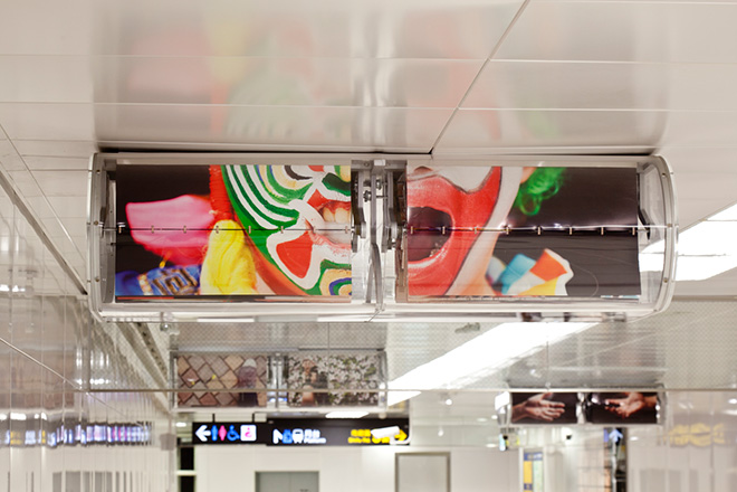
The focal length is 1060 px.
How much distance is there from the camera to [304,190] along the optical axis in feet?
14.0

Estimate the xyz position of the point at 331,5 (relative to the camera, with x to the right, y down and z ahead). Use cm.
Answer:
(-10, -66, 289)

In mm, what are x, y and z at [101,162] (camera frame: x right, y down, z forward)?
(-1072, -333, 4246)

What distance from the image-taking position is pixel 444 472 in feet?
71.4

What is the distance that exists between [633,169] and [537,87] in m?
0.96

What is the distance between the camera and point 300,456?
830 inches

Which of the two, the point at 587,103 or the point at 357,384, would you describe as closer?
the point at 587,103

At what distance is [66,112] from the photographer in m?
3.86

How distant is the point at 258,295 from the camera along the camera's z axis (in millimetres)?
4184

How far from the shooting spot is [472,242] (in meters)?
4.29

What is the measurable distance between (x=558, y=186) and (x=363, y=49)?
142 centimetres

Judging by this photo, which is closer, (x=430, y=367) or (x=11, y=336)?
(x=11, y=336)

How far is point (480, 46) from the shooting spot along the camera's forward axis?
3.21 meters

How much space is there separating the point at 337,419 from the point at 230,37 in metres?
9.84

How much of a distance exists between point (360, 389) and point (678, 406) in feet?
16.6

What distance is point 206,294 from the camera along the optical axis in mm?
4156

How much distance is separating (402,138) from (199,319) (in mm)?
1094

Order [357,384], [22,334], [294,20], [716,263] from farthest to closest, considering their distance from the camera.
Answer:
[357,384] → [716,263] → [22,334] → [294,20]

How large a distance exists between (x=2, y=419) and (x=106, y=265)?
2.52ft

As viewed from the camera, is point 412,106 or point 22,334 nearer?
point 412,106

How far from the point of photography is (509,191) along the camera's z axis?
434 centimetres

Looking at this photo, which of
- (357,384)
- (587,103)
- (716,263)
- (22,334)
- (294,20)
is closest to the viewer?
(294,20)

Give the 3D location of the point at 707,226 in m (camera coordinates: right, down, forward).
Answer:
(1.90, -0.11, 5.95)
